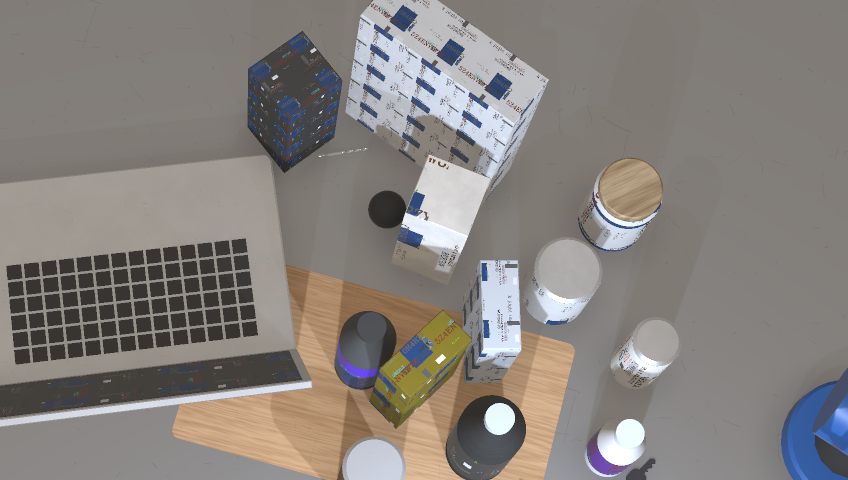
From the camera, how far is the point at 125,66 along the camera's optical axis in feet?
7.335

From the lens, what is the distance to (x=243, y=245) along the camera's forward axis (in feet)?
7.146

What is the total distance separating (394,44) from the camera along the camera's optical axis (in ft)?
6.465

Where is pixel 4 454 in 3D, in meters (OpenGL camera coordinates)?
(-0.450, -0.230, -2.105)

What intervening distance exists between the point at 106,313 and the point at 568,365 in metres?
0.513

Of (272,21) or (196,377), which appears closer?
(196,377)

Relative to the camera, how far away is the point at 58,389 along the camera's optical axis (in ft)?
6.700

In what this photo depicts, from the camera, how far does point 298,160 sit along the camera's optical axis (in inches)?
87.12

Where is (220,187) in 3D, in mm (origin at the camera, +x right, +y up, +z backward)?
(-228, 59, -2195)

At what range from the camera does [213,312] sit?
2.155m

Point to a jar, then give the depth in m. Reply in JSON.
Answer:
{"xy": [620, 204], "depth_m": 2.108}

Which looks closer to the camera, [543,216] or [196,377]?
[196,377]

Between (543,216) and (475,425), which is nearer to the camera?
(475,425)

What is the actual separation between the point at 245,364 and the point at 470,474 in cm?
26.8

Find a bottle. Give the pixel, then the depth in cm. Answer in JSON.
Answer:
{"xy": [485, 438], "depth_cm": 198.9}

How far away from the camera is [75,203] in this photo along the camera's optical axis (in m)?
2.175

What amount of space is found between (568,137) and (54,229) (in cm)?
59.2

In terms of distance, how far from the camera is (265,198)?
2.196 m

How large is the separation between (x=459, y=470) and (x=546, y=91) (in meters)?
0.461
